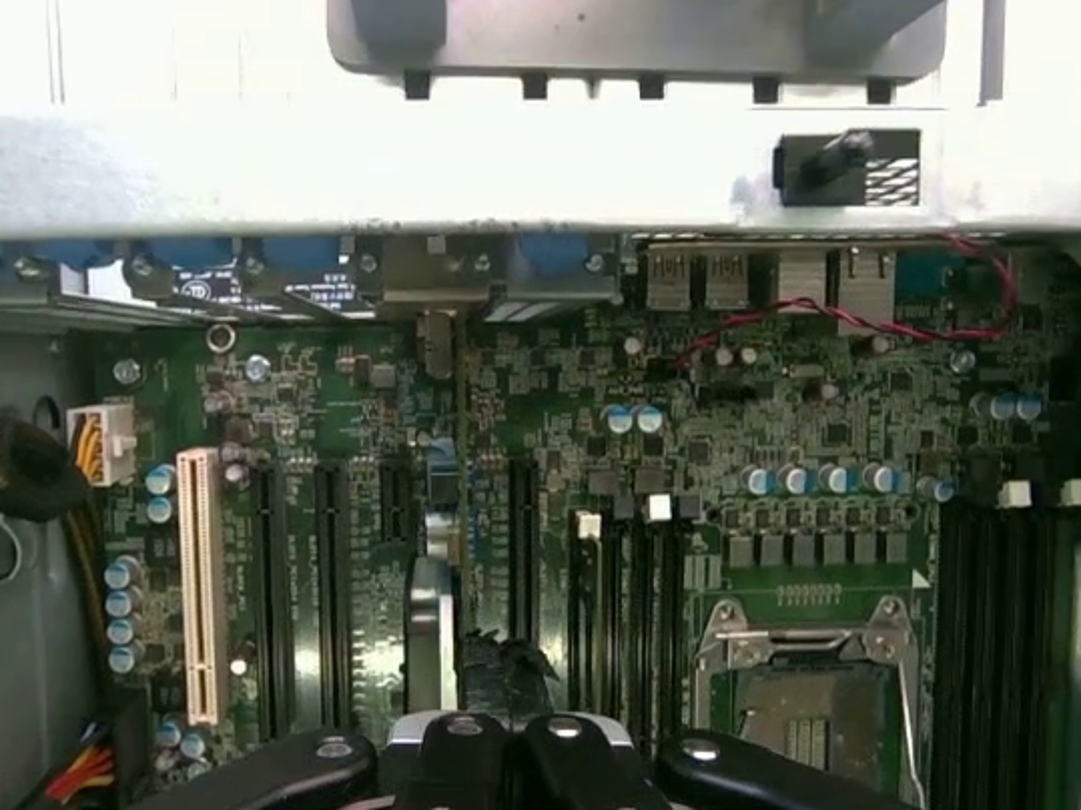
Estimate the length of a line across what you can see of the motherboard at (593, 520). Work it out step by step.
True size ≈ 27.5 cm
Opposite edges: (102, 506), (938, 530)
Apparent size = √((938 - 102)² + (530 - 506)²) = 836 px
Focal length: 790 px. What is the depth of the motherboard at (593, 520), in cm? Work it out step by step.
Depth = focal length × true size / apparent size = 790 × 27.5 / 836 = 26.0 cm
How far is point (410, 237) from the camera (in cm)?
14.1
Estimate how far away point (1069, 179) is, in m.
0.103
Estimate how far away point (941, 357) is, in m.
0.257
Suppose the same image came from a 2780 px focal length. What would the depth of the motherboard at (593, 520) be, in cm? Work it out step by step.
Depth = focal length × true size / apparent size = 2780 × 27.5 / 836 = 91.4 cm
